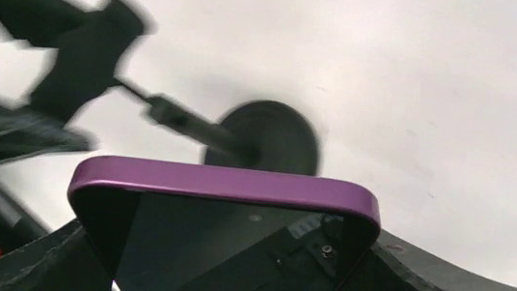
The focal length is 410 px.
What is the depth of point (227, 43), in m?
0.436
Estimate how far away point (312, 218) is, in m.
0.090
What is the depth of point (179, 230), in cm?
10.0
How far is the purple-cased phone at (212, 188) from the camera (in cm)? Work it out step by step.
Physical size: about 6.7 cm
Opposite edges: (73, 176), (377, 204)
Size in the image = sqrt((377 - 73)^2 + (204 - 176)^2) = 305 px
Depth = focal length * physical size / size in the image = 410 * 6.7 / 305 = 9.0 cm
